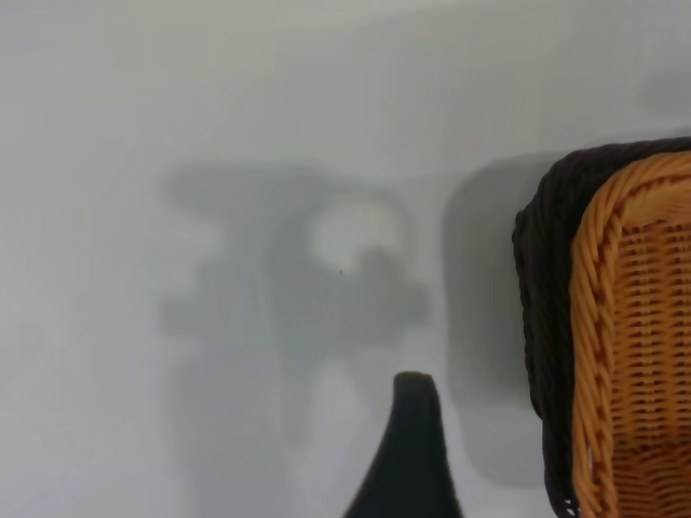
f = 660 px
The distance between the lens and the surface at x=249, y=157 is forty-one centimetres.
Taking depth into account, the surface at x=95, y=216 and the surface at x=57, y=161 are four centimetres apart.
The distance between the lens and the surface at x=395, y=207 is forty-two centimetres.
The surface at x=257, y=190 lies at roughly forty-one centimetres from the camera.
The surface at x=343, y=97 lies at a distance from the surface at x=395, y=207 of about eight centimetres.
